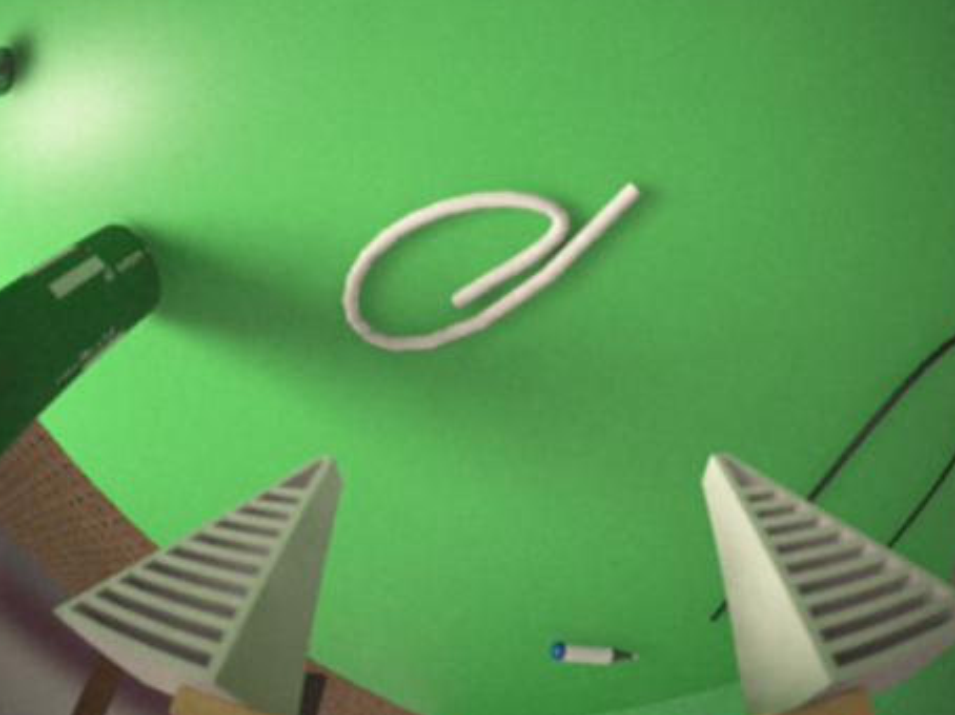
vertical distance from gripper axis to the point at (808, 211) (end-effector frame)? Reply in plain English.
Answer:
You need 1.0in up.
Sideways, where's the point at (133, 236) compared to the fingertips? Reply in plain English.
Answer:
Roughly 7.3in left.
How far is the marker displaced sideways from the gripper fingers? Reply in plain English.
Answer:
That's 2.6in right.
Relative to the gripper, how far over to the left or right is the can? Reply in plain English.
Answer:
7.1in left, more or less.
